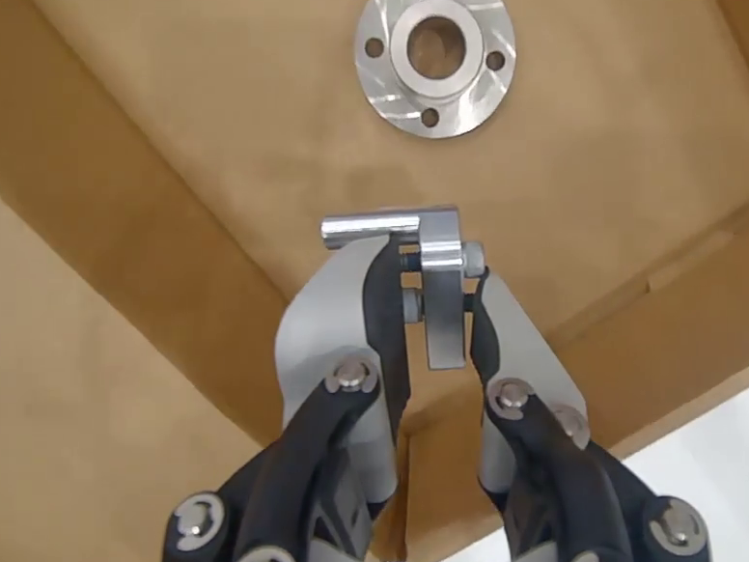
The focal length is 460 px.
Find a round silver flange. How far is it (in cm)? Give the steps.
Location: (432, 43)
Opposite edges: (355, 49), (514, 49)
Size in pixels = 514 - 355 = 159 px
True size ~ 5.6 cm
Distance from the camera = focal length * true size / size in pixels = 460 * 5.6 / 159 = 16.2 cm
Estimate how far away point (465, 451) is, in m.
0.183
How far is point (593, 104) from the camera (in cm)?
17.4
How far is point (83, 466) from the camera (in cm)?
16.7
